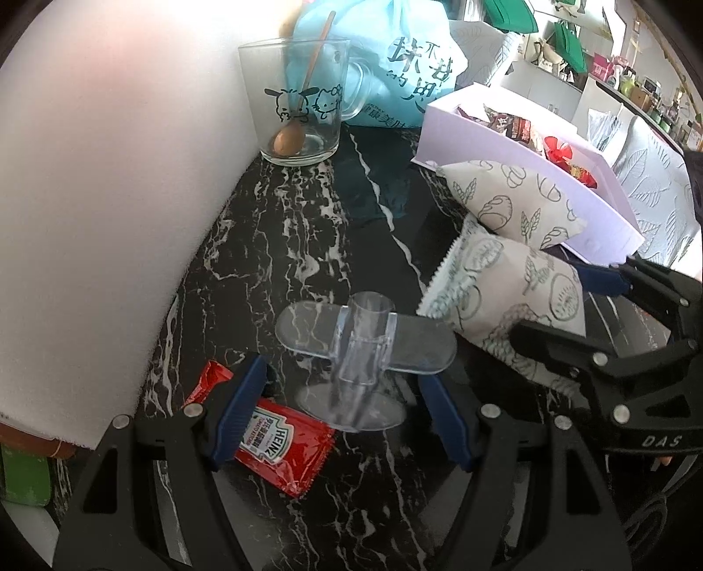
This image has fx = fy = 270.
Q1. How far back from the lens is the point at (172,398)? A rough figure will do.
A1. approximately 11 cm

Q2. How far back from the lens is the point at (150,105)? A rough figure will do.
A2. approximately 9 cm

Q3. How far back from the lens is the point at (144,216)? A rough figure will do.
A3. approximately 11 cm

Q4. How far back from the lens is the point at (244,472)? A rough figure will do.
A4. approximately 9 cm

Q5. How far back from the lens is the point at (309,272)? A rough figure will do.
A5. approximately 15 cm

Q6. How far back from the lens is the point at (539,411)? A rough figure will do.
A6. approximately 11 cm

